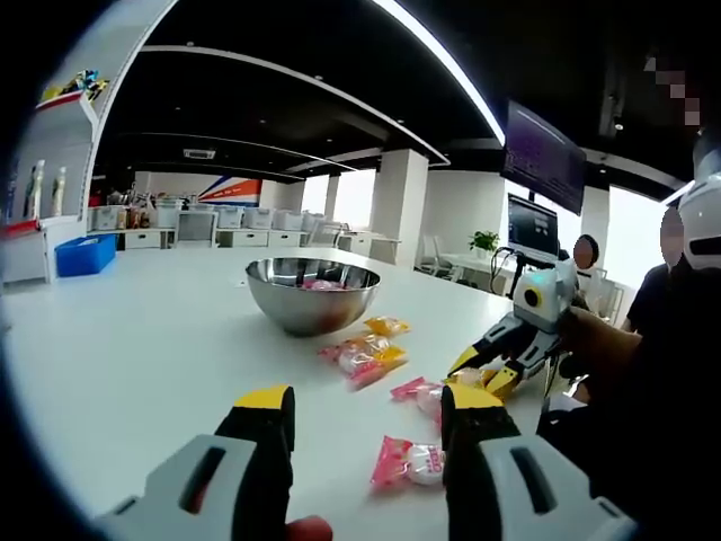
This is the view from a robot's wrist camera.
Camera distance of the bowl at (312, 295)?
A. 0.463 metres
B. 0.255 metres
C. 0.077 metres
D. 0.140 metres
B. 0.255 metres
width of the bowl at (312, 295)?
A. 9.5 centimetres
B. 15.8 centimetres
B. 15.8 centimetres
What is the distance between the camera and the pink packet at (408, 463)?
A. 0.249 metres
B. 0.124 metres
B. 0.124 metres
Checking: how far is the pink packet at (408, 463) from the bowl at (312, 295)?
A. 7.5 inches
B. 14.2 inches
A. 7.5 inches
